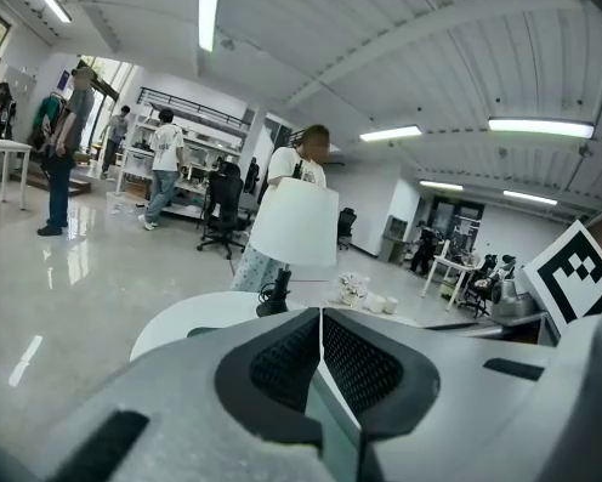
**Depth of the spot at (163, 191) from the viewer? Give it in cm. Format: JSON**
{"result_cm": 215.5}

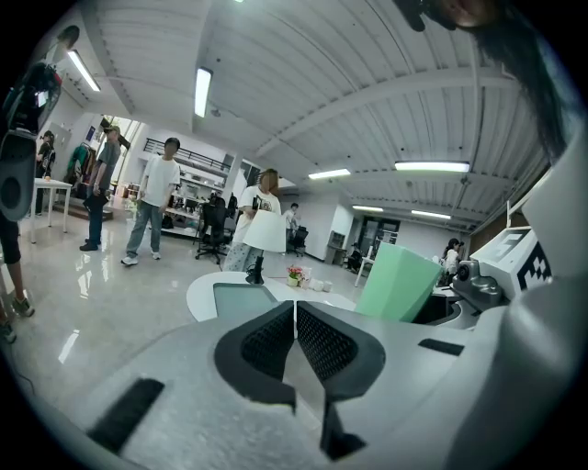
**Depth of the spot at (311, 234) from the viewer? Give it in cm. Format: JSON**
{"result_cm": 542.1}

